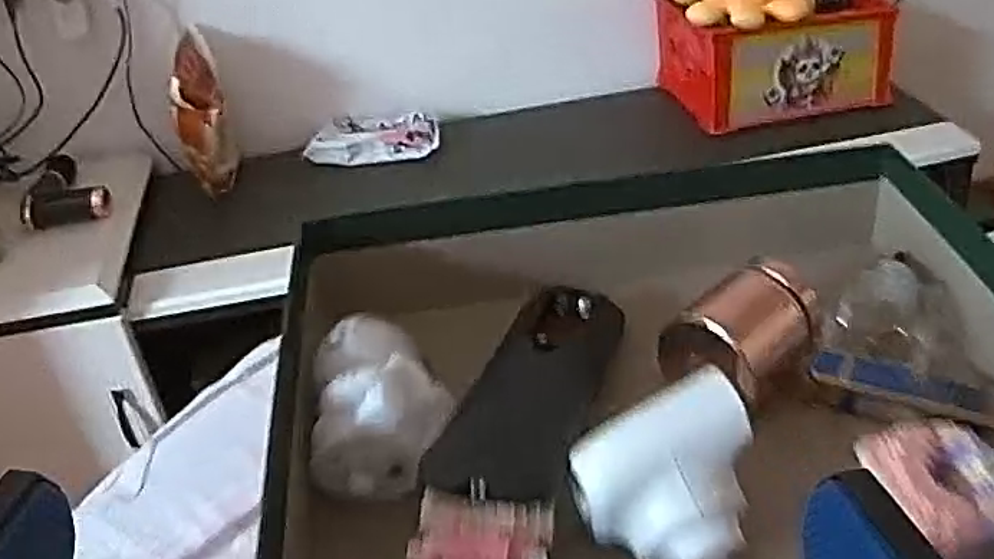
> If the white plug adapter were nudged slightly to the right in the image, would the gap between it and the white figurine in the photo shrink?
no
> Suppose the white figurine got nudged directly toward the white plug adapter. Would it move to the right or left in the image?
right
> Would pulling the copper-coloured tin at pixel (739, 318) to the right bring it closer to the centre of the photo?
no
